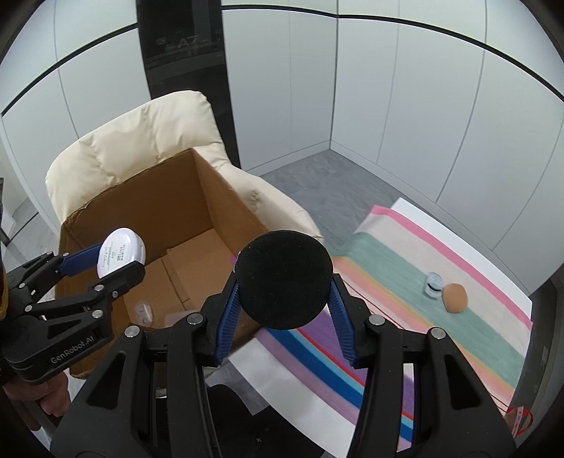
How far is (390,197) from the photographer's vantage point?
1212 mm

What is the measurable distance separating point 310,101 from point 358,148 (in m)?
0.46

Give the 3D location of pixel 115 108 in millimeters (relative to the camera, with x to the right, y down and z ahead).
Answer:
(-701, -476, 613)

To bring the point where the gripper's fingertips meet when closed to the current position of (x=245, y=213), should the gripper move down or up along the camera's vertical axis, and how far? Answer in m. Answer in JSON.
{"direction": "up", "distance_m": 0.047}

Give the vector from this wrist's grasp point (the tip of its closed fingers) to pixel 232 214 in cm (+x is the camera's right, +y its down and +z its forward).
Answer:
(-7.9, -4.9, 20.0)

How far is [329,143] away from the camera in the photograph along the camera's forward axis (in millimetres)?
1581

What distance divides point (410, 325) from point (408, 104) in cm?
111.0

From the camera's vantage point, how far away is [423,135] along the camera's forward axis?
923mm

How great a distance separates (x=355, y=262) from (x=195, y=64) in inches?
39.00

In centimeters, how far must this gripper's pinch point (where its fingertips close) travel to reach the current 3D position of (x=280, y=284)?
2.4

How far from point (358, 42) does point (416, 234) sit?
1.19m

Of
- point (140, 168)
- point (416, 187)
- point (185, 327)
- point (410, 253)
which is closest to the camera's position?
point (185, 327)

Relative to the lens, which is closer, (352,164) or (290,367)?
(290,367)

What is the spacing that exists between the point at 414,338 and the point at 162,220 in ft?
1.48

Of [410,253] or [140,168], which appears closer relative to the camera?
[410,253]

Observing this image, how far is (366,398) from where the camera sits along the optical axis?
0.04m

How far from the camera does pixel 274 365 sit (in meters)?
0.27

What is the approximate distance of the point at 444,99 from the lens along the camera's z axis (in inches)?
27.90

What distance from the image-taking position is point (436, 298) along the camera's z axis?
0.32 meters

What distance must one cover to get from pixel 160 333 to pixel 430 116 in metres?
1.26

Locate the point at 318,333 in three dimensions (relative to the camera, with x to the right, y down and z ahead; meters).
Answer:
(0.057, 0.176, 0.307)

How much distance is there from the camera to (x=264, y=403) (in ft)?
1.83

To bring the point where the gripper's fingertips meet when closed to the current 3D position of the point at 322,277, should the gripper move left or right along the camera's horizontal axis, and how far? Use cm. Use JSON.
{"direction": "right", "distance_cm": 1.9}

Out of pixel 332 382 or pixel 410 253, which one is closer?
pixel 332 382

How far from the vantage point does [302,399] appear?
0.768ft

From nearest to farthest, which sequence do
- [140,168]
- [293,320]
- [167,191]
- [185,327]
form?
1. [185,327]
2. [293,320]
3. [167,191]
4. [140,168]

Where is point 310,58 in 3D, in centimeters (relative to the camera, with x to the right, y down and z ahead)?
(16.2, -96.2, 100.2)
